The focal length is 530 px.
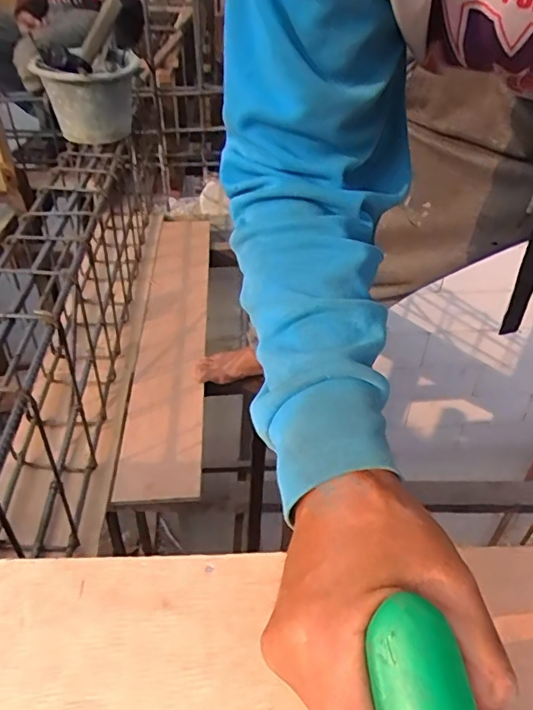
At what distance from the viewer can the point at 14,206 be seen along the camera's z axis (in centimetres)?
166.3

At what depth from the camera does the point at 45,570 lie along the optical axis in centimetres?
34.7

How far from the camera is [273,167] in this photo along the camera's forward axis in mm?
333

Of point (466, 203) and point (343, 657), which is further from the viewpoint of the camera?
point (466, 203)

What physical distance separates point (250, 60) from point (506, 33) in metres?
0.14

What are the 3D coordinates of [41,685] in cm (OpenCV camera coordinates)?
(-12.8, 18.8, 29.9)

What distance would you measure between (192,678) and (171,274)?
1.27 meters

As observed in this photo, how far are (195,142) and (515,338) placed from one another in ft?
5.71

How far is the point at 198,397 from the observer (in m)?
1.11

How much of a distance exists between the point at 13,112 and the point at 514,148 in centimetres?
181.4

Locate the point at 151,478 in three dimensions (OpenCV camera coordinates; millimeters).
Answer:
(-205, 220, 935)

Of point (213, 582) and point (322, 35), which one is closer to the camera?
point (322, 35)

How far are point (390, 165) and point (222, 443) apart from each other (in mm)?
1972

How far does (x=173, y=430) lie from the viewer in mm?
1041

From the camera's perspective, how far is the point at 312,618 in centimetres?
18.2

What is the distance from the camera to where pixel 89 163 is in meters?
1.20

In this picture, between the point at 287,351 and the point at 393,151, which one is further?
the point at 393,151

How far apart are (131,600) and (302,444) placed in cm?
17.4

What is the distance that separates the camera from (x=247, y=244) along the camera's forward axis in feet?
1.11

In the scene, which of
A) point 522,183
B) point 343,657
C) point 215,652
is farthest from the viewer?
point 522,183

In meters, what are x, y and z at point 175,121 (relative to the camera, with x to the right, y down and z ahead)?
(-0.309, -0.789, 1.777)

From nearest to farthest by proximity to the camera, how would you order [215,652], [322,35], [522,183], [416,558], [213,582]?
[416,558]
[322,35]
[215,652]
[213,582]
[522,183]

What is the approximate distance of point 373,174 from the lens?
1.161ft
